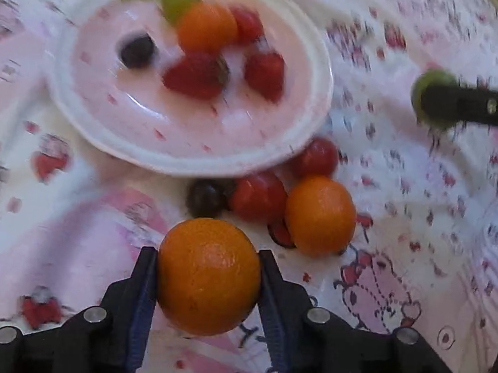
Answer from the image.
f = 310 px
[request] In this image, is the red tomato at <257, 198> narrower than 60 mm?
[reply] Yes
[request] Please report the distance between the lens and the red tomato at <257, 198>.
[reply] Approx. 0.16 m
